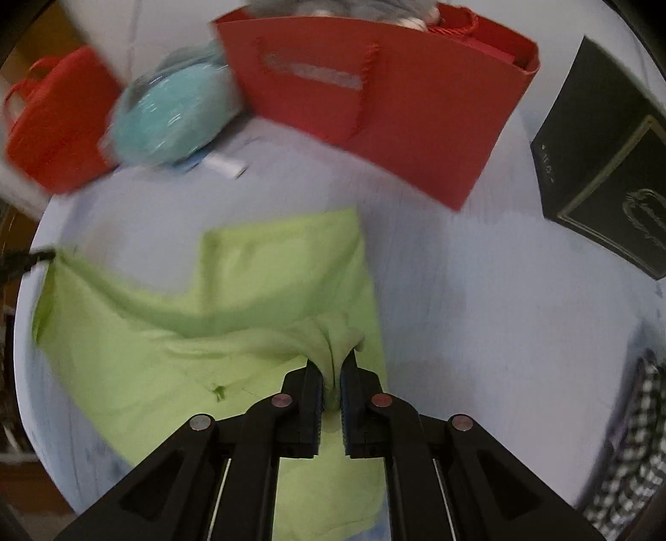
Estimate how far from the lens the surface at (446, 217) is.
20.0 cm

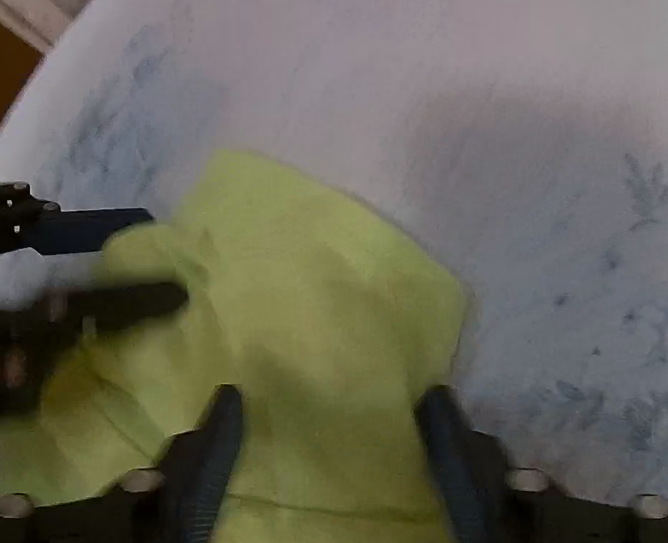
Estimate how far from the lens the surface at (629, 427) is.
9.9 cm

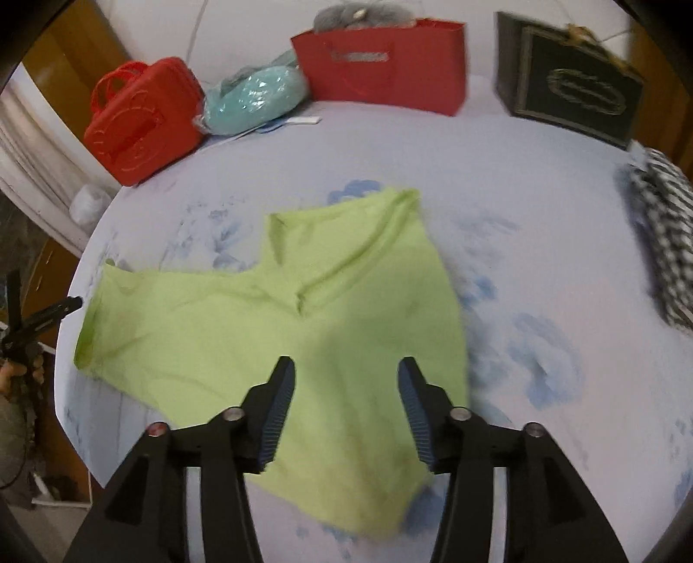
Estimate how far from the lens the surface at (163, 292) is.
29.4 cm

